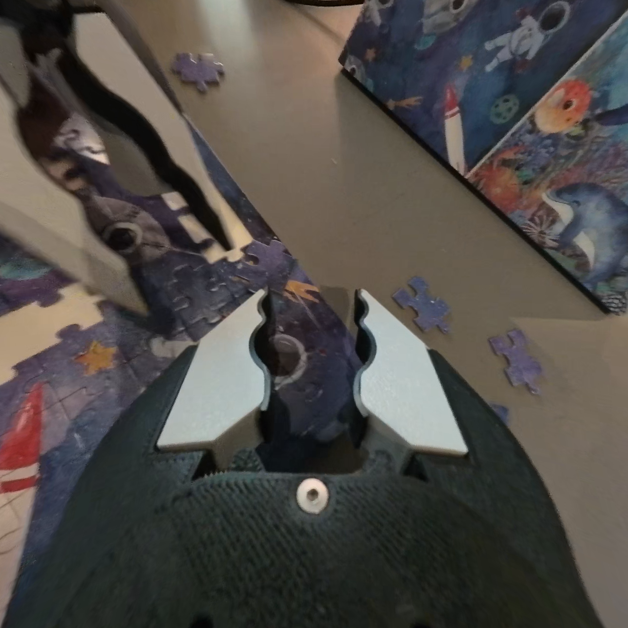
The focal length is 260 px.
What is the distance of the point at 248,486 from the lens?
0.051m

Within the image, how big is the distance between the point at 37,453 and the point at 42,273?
8.9cm

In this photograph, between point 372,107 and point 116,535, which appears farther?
point 372,107

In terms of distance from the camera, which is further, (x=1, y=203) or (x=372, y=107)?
(x=372, y=107)

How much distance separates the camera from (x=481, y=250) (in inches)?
7.76

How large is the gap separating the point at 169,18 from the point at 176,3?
0.021 metres

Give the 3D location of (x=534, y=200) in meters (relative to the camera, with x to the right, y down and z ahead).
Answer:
(0.162, -0.084, 0.193)

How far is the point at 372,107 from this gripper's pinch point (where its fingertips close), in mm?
184

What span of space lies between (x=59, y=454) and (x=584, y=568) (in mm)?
269

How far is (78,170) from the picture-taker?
16.1 centimetres

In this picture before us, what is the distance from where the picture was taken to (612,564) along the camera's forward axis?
143mm

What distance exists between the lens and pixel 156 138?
4.72 inches

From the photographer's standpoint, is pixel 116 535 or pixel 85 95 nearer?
pixel 116 535

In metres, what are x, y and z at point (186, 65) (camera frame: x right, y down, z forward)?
(-0.097, -0.190, 0.201)

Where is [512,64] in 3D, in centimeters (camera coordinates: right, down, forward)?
(13.1, -16.5, 17.4)

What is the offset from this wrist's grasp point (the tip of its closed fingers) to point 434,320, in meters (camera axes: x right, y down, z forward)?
(0.079, 0.019, 0.019)

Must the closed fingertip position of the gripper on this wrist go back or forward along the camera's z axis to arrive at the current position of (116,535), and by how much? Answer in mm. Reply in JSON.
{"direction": "back", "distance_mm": 105}

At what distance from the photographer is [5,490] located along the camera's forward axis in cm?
11.2

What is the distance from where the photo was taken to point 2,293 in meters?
0.134

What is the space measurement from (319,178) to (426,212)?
0.085 m

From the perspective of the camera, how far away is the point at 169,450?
61 mm

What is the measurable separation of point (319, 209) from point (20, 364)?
18.3 cm

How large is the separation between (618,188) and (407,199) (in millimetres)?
129

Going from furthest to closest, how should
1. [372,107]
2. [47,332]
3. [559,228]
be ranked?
[372,107]
[559,228]
[47,332]

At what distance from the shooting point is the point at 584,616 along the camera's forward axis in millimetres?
40

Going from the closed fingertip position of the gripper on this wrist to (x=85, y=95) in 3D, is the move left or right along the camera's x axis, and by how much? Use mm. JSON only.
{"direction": "left", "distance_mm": 94}

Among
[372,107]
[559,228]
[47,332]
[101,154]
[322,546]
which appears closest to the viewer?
[322,546]
